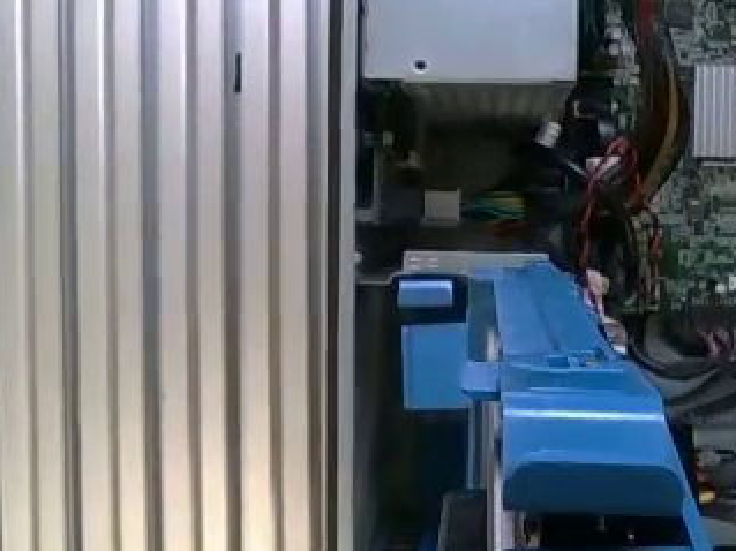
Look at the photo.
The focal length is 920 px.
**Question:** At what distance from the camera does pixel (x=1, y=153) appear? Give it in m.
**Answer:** 0.444

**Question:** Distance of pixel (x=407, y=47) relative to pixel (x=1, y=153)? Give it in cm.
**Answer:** 25.7

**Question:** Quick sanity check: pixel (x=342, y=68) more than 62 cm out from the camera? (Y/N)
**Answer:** N.

